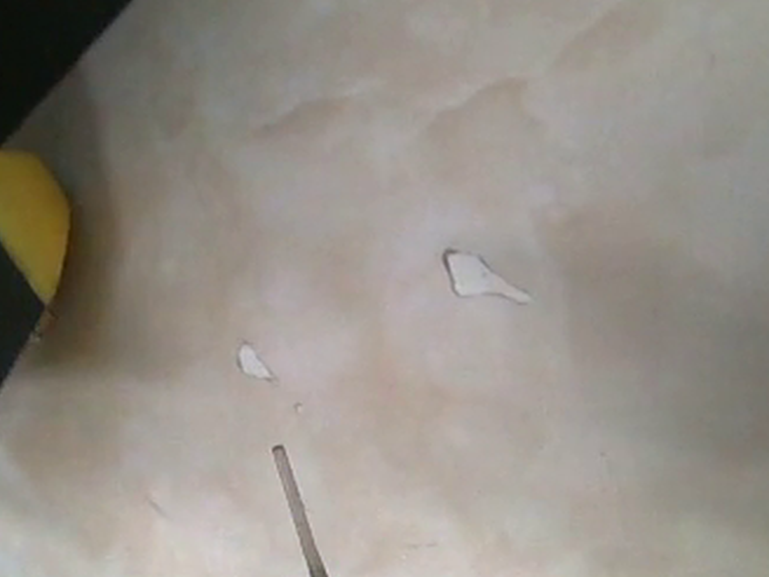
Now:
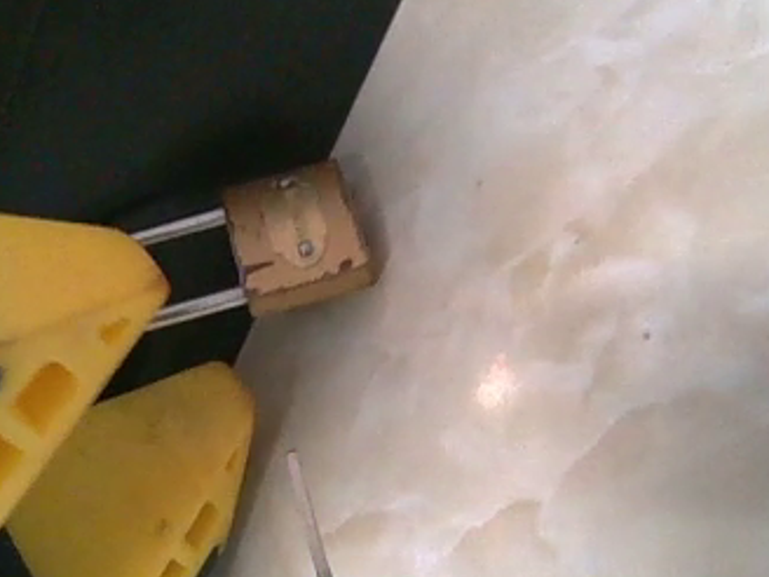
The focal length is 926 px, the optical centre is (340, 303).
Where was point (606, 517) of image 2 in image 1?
[602, 91]
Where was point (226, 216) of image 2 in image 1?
moved
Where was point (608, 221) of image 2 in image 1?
out of view
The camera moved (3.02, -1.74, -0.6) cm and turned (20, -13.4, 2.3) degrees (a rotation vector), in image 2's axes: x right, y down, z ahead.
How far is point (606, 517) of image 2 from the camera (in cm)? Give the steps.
In image 1: (602, 91)
Lens distortion: small
Corrected for the turn = (602, 91) rotated by (-20, 13.4, -2.3) degrees = (847, 399)
Shift in x = 847 - 606 = 241 px
Pixels from centre = 847 - 340 = 507 px
Depth = (focal length * move right - pixels from centre * move ahead) / shift = (926 * 3.02 - 507 * (-0.6)) / 241 = (2796.52 - (-304.2)) / 241 = 3100.72 / 241 = 12.9 cm
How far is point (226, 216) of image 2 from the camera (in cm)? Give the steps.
In image 1: it moved, so can't triangulate
Depth by eye ≈ 18.7 cm
